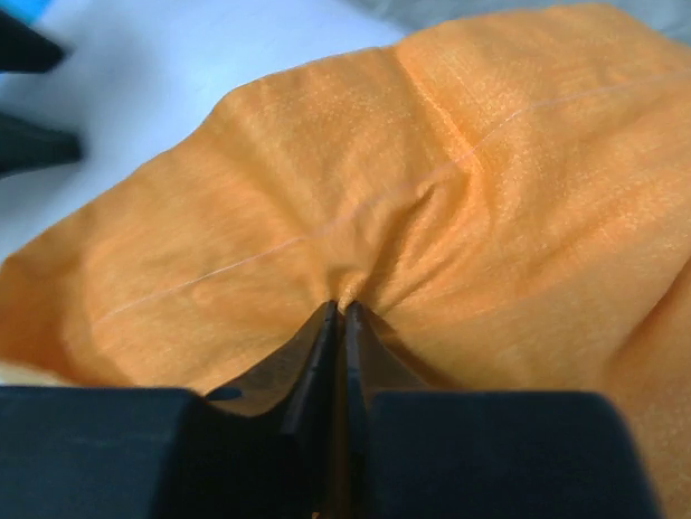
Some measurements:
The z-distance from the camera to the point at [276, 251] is 16.3 centimetres.
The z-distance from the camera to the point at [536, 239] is 14.0 centimetres.
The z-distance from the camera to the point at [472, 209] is 15.1 centimetres.
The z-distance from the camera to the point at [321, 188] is 16.2 centimetres.
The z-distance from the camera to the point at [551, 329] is 12.7 centimetres.
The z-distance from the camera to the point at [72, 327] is 17.5 centimetres.
